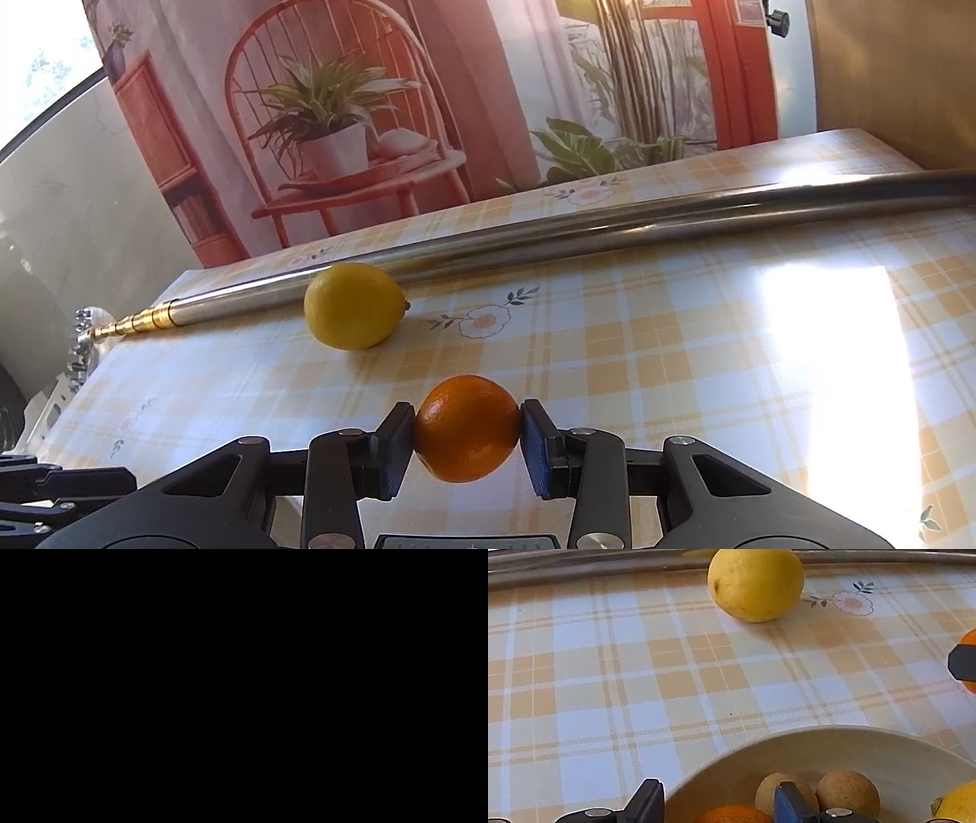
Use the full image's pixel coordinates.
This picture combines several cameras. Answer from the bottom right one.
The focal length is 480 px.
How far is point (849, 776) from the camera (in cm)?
19.4
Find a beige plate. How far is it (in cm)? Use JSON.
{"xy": [854, 751], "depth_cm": 20.7}
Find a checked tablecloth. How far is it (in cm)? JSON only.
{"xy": [502, 706], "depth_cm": 23.7}
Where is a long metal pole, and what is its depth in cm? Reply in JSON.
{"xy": [598, 566], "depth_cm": 32.1}
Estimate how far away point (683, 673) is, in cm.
26.8
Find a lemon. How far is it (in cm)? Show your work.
Location: (756, 578)
Edges: (706, 579), (804, 579)
Size in pixels = 804 - 706 = 98 px
Physical size ≈ 6.0 cm
Distance = focal length × physical size / size in pixels = 480 × 6.0 / 98 = 29.4 cm
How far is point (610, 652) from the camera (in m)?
0.276
